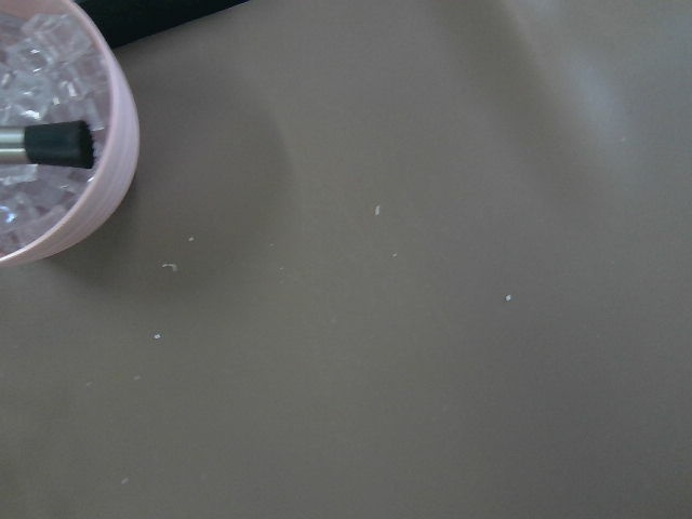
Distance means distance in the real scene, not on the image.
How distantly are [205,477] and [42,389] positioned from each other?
0.462ft

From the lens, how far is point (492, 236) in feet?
1.215

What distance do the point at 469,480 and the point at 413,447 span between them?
0.044 meters

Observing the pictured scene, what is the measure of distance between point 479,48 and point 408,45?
0.055m

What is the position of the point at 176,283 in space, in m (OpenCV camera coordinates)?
(-0.128, 0.016, 0.380)

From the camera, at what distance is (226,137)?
0.393 meters

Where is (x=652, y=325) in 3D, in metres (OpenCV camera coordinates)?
(0.216, 0.045, 0.354)

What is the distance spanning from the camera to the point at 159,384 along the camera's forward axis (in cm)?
37.1

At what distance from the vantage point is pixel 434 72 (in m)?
0.389

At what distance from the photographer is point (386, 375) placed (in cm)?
36.2

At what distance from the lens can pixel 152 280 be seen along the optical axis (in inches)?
15.04

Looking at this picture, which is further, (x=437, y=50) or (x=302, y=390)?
(x=437, y=50)

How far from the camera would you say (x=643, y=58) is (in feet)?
1.249

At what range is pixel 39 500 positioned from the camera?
36.6 centimetres

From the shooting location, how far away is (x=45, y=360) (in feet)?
1.243

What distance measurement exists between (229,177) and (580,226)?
0.264 m

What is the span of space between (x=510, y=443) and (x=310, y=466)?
0.463 ft

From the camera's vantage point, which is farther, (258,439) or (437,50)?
(437,50)

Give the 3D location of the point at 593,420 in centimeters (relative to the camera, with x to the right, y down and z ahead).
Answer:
(17.1, 10.9, 34.9)

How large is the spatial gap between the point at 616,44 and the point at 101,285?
435 millimetres

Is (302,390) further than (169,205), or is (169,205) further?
(169,205)
